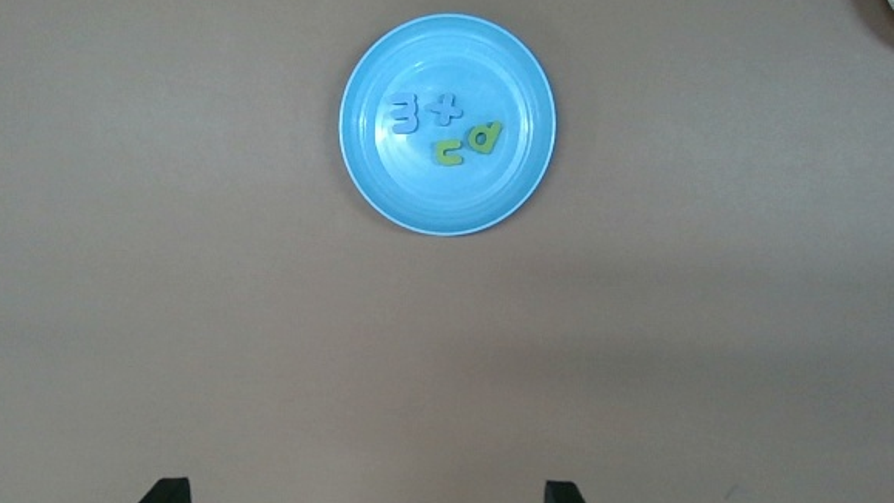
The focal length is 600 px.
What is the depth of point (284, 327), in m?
0.614
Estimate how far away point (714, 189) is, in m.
0.576
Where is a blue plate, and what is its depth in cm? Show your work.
Pixel: (516, 74)
Edge pixels: (447, 14), (447, 235)
Apparent size = 235 - 14 = 221 px
Real size ~ 20.0 cm
Distance from the camera = focal length * real size / apparent size = 600 * 20.0 / 221 = 54.3 cm
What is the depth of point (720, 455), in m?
0.622
